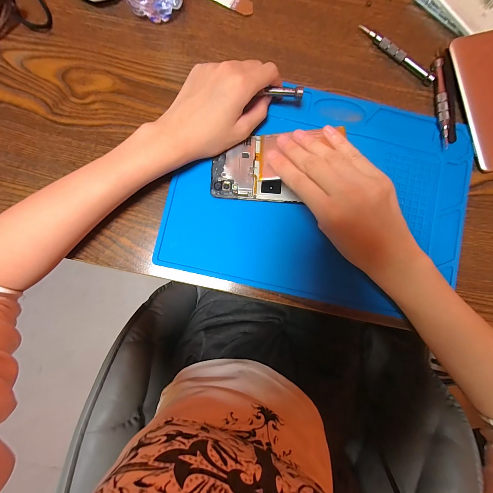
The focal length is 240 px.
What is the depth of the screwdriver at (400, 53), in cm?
27.7
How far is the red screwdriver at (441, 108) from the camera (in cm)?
27.2
